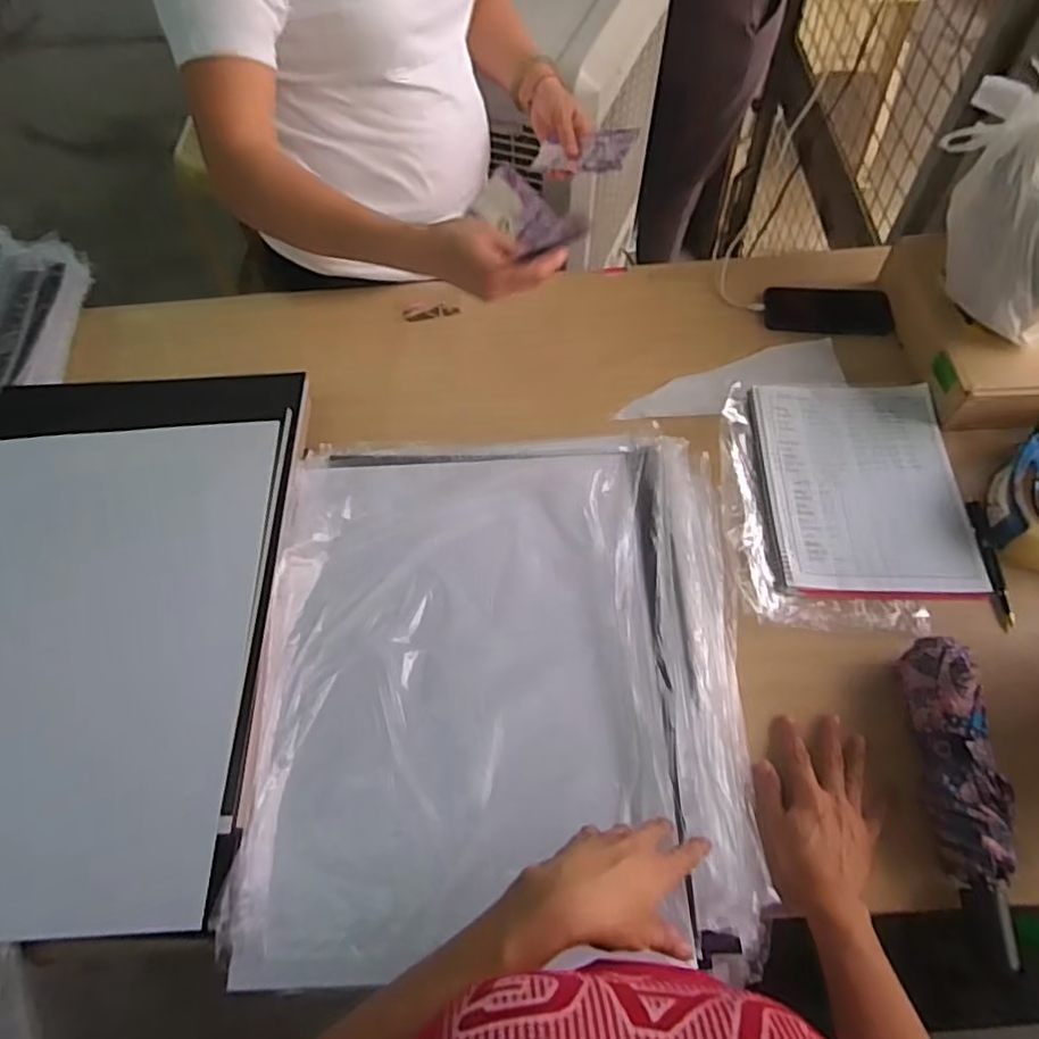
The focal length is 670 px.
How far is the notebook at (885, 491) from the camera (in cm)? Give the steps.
Edge pixels: (749, 391), (990, 595)
Physical size ≈ 36.0 cm
Size in the image = √((990 - 749)² + (595 - 391)²) = 316 px
Depth = focal length × physical size / size in the image = 670 × 36.0 / 316 = 76.3 cm
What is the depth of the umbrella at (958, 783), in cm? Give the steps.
Edge pixels: (940, 636), (1013, 972)
Physical size ≈ 31.0 cm
Size in the image = √((1013 - 940)² + (972 - 636)²) = 344 px
Depth = focal length × physical size / size in the image = 670 × 31.0 / 344 = 60.4 cm
